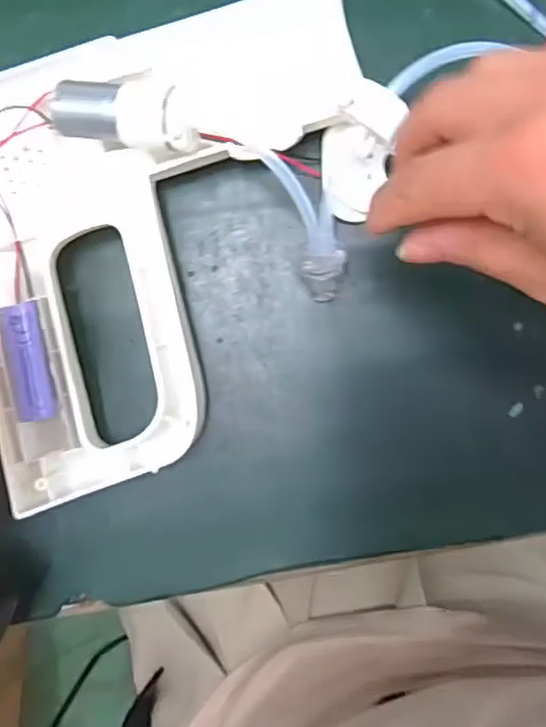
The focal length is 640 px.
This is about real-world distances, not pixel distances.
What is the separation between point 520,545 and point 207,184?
0.281 m

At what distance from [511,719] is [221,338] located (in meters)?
0.181

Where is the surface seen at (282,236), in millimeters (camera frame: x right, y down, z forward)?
(5, -61, 295)

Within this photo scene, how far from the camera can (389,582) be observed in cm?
37.8

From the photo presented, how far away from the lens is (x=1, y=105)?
0.274 metres

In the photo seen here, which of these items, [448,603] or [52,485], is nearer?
[52,485]

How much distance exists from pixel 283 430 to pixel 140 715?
0.272 m

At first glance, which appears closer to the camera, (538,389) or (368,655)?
(538,389)

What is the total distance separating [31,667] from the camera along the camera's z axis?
1.048 m

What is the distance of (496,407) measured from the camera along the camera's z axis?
0.974 ft

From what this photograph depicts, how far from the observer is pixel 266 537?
0.310 m

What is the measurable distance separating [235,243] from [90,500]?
136 millimetres

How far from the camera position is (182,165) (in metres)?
0.271

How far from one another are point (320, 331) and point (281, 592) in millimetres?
190

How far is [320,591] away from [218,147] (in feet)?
0.877

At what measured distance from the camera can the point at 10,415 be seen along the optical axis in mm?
282

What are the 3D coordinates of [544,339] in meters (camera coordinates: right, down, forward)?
(0.125, -0.012, 0.289)

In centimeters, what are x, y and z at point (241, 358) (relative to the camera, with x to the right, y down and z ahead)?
(-1.4, -0.4, 30.3)

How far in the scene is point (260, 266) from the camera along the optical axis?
297 millimetres

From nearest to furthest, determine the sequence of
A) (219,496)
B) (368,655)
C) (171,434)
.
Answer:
(171,434)
(219,496)
(368,655)

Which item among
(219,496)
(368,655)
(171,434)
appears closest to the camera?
(171,434)

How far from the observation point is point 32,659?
104.8 cm

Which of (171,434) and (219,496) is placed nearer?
(171,434)
